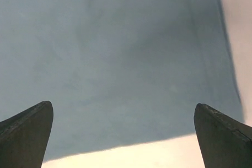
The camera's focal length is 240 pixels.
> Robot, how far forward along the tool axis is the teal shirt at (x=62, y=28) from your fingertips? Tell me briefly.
The teal shirt at (x=62, y=28) is 9.6 centimetres ahead.
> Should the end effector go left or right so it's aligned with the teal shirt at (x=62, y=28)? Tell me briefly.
Going by the photo, left.
